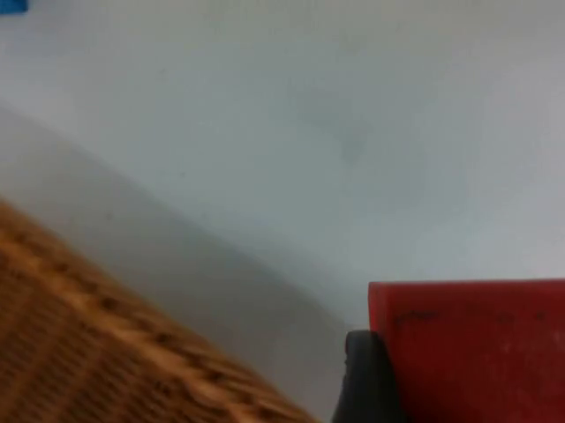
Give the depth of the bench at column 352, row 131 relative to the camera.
11.1in or so.

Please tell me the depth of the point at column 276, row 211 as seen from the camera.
It's about 11.1in away.

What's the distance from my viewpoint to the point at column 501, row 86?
11.0in or so.

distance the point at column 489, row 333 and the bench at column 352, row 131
About 7.8in, straight-line.

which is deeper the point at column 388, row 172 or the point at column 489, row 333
The farther one is the point at column 388, row 172.

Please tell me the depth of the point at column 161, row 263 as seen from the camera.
Approximately 11.1in.

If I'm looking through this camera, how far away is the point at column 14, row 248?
Close to 8.9in.

